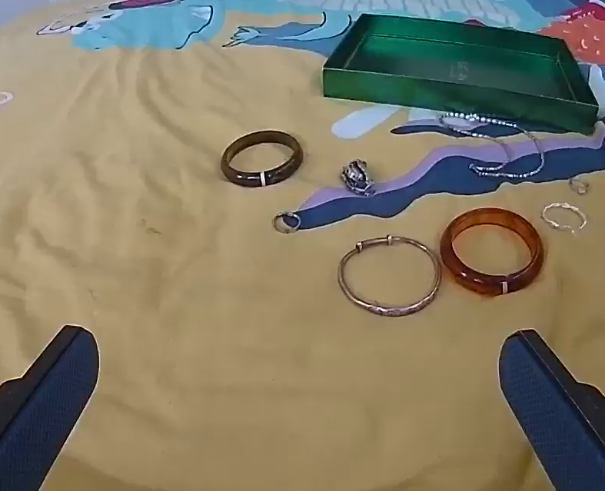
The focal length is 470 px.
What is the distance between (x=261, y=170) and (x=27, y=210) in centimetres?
21.8

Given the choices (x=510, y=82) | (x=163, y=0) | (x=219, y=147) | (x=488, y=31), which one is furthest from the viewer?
(x=163, y=0)

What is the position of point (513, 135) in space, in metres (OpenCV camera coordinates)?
(0.212, -0.105, 0.431)

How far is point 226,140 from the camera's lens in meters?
0.451

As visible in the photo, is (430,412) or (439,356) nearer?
(430,412)

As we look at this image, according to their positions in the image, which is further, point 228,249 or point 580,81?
point 580,81

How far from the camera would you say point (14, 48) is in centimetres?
76.6

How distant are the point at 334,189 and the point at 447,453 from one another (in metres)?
0.233

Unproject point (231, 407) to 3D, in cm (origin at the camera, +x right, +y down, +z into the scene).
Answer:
(-3.9, 9.1, 25.1)

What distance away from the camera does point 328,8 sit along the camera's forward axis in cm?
74.9

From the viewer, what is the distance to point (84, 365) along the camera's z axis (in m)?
0.098

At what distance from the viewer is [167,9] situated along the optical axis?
827mm

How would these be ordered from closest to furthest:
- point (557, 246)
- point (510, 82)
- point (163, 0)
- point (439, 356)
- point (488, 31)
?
point (439, 356) → point (557, 246) → point (510, 82) → point (488, 31) → point (163, 0)

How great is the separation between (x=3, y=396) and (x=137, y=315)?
0.753 feet

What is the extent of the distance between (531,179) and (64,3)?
129.3 centimetres

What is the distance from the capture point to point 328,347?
27.8cm

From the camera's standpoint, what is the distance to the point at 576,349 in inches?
10.01

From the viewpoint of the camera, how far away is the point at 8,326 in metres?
0.277

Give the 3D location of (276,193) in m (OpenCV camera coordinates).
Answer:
(-0.022, -0.043, 0.391)

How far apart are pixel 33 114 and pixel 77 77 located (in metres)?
0.105

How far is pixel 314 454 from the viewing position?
229mm

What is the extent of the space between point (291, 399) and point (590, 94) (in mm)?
444

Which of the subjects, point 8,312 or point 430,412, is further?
point 8,312
